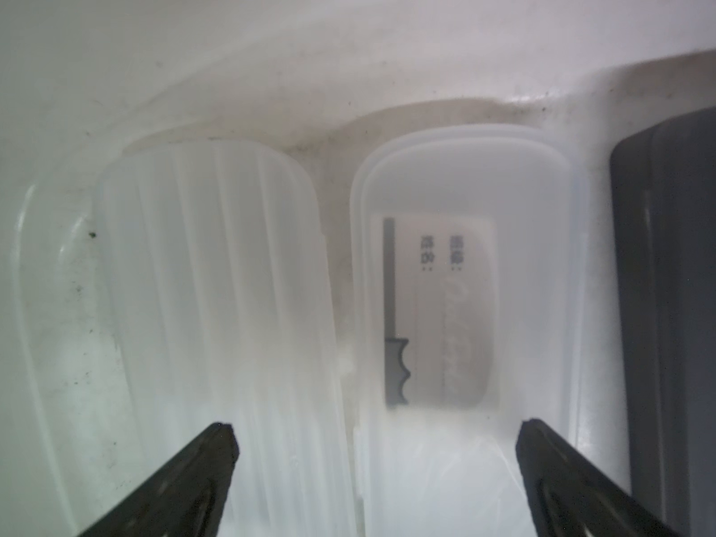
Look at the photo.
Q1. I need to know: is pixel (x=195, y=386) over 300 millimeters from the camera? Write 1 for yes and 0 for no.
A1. 0

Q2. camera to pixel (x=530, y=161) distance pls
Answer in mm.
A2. Roughly 102 millimeters.

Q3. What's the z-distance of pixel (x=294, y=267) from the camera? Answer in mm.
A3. Somewhere near 123 millimeters.

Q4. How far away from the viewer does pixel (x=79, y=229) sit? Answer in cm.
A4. It's about 13.5 centimeters away.

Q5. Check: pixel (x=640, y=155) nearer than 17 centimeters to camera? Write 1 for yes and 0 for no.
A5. 1

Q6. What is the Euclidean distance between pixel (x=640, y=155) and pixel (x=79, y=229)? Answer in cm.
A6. roughly 20.9 centimeters

